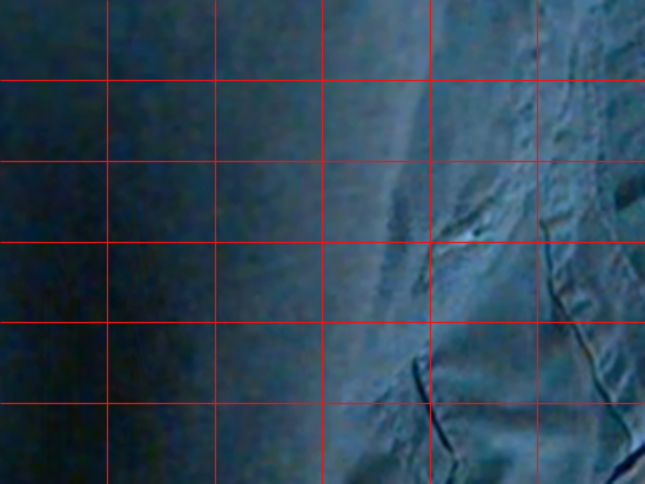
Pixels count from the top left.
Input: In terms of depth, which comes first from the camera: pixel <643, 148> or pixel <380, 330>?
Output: pixel <380, 330>
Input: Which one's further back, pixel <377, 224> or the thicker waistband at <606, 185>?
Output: the thicker waistband at <606, 185>
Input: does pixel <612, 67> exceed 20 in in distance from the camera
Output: no
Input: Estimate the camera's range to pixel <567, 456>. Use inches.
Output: approx. 10.7 in
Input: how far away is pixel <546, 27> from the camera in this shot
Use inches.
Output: approx. 9.8 in
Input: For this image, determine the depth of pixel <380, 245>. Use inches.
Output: approx. 9.0 in
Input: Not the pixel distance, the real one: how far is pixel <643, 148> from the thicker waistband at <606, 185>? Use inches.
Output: approx. 0.6 in
